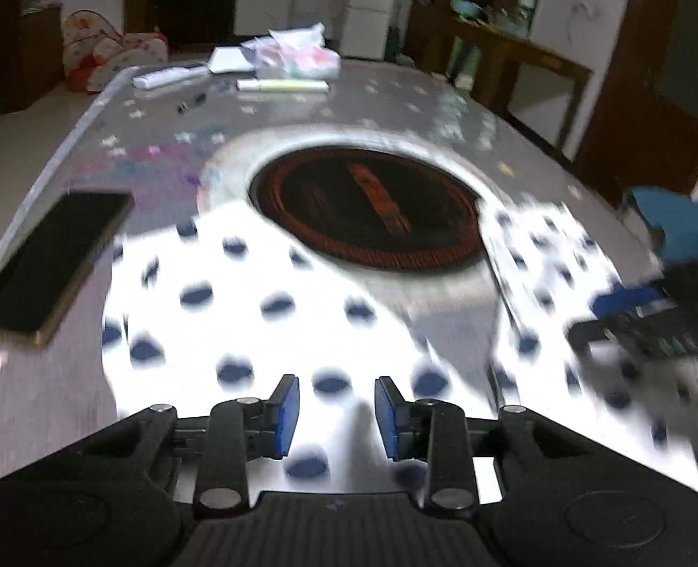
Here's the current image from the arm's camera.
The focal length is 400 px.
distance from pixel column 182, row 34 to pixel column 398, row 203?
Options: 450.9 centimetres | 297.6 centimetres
450.9 centimetres
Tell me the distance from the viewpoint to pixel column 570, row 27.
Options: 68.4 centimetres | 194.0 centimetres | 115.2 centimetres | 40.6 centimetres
194.0 centimetres
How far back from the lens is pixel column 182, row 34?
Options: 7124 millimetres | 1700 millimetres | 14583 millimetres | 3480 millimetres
3480 millimetres
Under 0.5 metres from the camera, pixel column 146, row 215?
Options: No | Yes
Yes
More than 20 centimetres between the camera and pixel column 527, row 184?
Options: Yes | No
Yes
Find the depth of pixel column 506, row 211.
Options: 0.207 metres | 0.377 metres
0.377 metres
